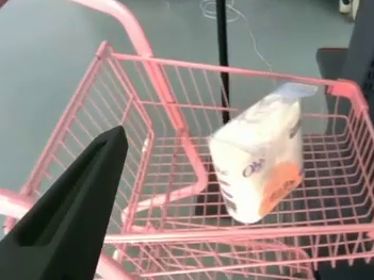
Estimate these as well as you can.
Give the depth of the toilet paper pack at (257, 159) relative to the camera. Answer in centimeters. Answer in JSON.
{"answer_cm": 47.7}
Is it the spot at pixel (266, 117) or the spot at pixel (363, 42) that's farther from the camera? Answer in JSON.
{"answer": "spot at pixel (363, 42)"}
depth from camera for the spot at pixel (41, 113)
Answer in centimeters. Answer in JSON.
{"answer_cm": 168.5}
By what amount is the spot at pixel (28, 28) deeper than the spot at pixel (273, 101)? Answer in centimeters. Answer in JSON.
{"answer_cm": 166.8}
between the spot at pixel (252, 64) and the spot at pixel (287, 103) which is further from camera
Answer in JSON.
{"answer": "spot at pixel (252, 64)"}
How much distance lies between the spot at pixel (287, 103) and the spot at pixel (252, 64), point to point? Answer in centimeters. Answer in JSON.
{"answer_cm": 138.2}
